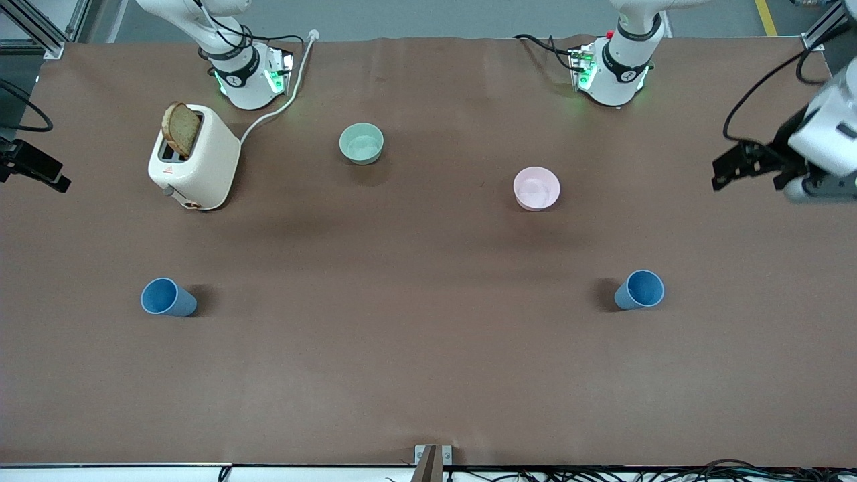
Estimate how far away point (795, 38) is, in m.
1.364
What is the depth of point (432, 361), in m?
1.035
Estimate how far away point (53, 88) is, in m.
1.339
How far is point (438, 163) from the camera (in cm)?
122.5
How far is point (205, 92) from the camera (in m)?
1.319
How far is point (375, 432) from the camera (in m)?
0.984
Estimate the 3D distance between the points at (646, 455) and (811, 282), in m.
0.604
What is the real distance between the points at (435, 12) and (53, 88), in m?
1.863
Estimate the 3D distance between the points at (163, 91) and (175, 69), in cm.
8.2
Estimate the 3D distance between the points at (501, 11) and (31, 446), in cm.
264.0
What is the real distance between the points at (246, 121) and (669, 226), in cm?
120.4
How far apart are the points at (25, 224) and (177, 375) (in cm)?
62.2
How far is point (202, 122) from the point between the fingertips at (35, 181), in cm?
48.1
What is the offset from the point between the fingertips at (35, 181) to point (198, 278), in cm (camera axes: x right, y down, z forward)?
-1.2, 18.2, 47.8
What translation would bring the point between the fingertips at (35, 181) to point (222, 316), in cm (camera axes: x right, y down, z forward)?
6.8, 27.4, 43.9
